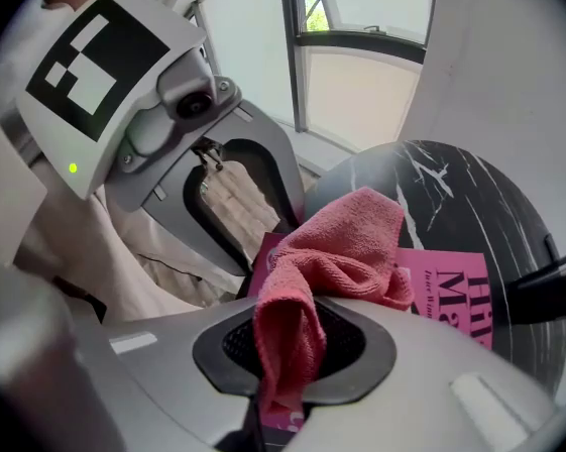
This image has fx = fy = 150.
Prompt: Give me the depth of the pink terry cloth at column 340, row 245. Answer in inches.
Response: 4.1

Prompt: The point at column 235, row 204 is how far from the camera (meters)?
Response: 1.268

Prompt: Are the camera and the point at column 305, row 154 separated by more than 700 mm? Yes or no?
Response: Yes

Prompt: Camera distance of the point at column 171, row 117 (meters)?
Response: 0.063

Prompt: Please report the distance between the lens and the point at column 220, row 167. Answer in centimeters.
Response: 152.2

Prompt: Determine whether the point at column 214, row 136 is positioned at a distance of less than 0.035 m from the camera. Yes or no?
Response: No

